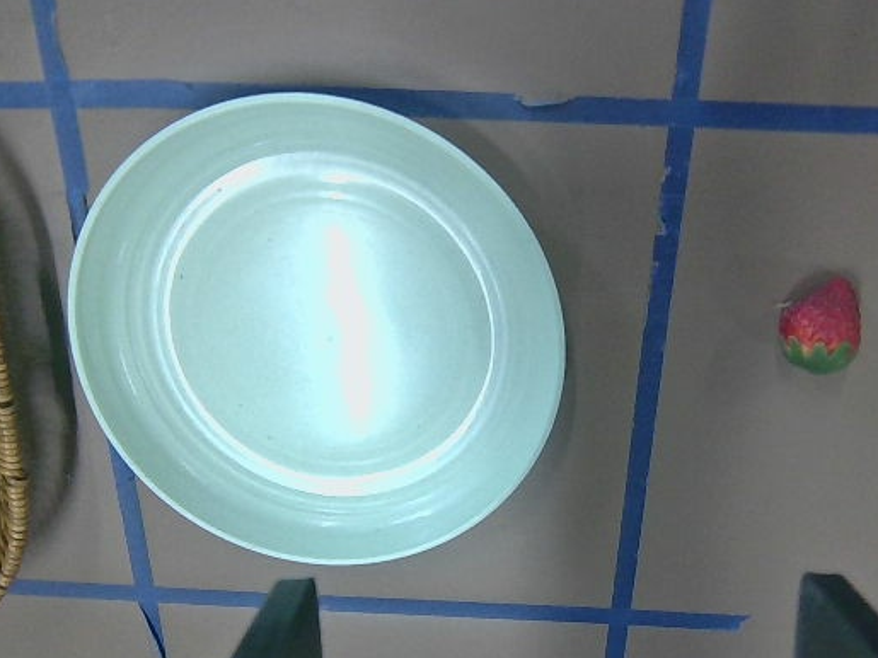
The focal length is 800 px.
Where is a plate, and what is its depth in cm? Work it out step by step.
Pixel: (317, 334)
Edge pixels: (70, 329), (563, 329)
Apparent size = 563 − 70 = 493 px
Real size ≈ 19.5 cm
Depth = focal length × real size ÷ apparent size = 800 × 19.5 ÷ 493 = 31.6 cm
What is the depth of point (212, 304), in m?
0.329
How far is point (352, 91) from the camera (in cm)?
30.0
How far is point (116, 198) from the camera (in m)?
0.296
